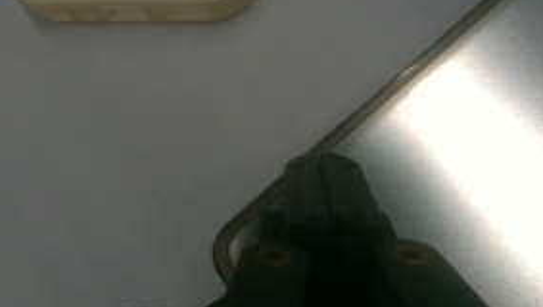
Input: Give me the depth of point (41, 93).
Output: 13.4 cm
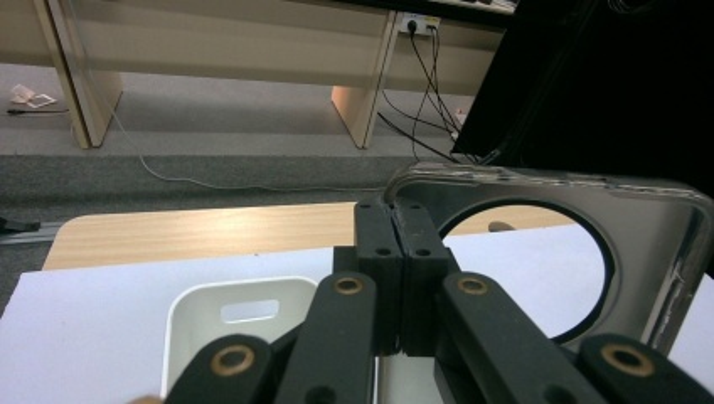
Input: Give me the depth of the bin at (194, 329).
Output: 24.8 cm
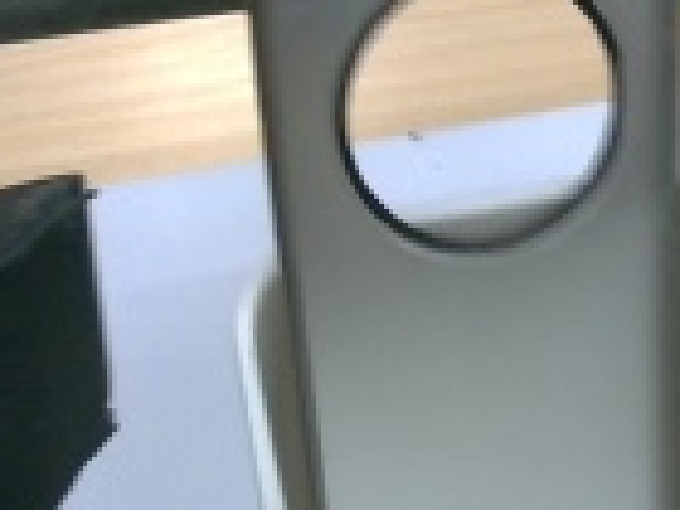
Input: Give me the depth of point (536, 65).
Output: 38.7 cm
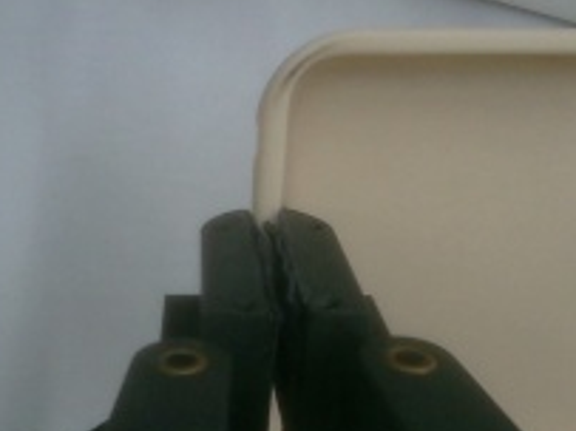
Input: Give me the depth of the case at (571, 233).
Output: 14.3 cm
